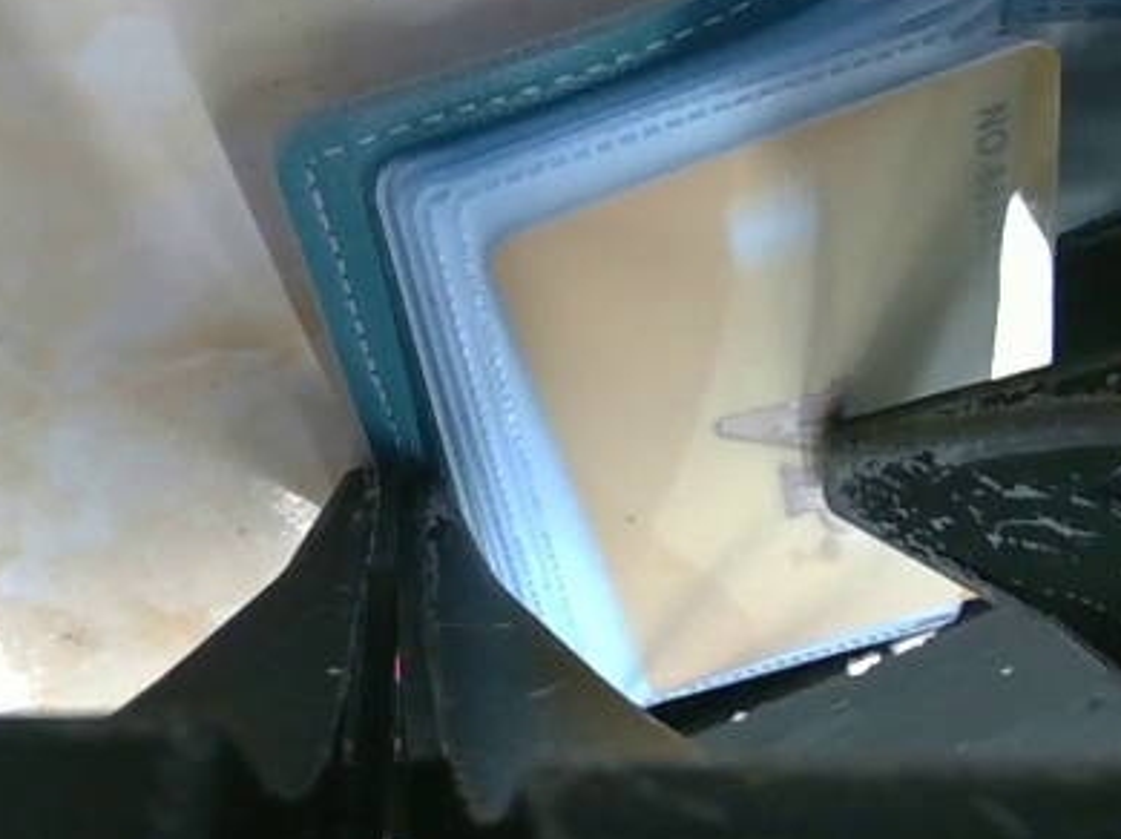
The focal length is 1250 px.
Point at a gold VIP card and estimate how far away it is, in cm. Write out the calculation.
Location: (814, 274)
Edge pixels: (571, 479), (1051, 301)
Size in pixels = sqrt((1051 - 571)^2 + (479 - 301)^2) = 512 px
Actual size: about 5.6 cm
Depth = focal length * actual size / size in pixels = 1250 * 5.6 / 512 = 13.7 cm
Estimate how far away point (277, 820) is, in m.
0.043
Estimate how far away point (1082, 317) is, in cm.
13.6
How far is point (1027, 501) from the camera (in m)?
0.112
